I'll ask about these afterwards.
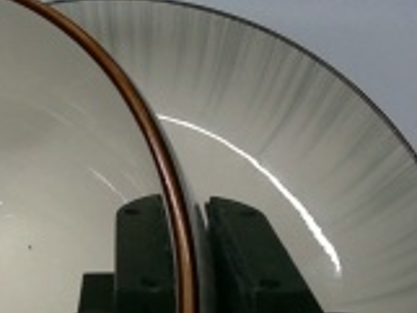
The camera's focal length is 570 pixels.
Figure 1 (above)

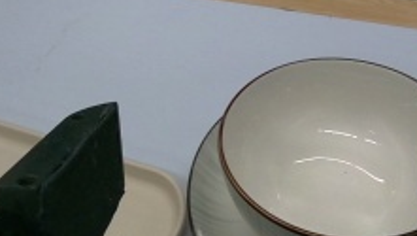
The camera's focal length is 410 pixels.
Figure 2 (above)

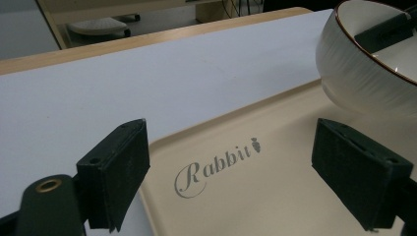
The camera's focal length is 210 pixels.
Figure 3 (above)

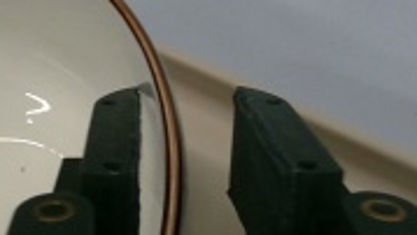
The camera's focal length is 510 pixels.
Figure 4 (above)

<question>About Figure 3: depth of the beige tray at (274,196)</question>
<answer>Around 7.6 in.</answer>
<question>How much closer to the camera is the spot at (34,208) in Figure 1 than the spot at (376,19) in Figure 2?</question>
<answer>11.1 in.</answer>
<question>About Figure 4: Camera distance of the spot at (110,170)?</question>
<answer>Around 2.9 in.</answer>
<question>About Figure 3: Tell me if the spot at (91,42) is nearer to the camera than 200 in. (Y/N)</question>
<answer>Y.</answer>
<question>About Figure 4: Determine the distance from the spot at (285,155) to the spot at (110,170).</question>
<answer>Around 1.1 in.</answer>
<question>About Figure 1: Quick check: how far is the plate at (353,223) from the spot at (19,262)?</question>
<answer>Around 3.2 in.</answer>
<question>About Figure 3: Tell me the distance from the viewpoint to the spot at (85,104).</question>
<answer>Around 10.9 in.</answer>
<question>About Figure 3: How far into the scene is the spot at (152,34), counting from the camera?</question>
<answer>Around 18.3 in.</answer>
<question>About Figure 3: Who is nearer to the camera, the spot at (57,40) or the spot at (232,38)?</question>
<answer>The spot at (232,38).</answer>
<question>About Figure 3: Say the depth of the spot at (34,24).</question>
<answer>Around 41.2 in.</answer>
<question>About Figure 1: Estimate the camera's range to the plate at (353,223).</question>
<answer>Around 5.6 in.</answer>
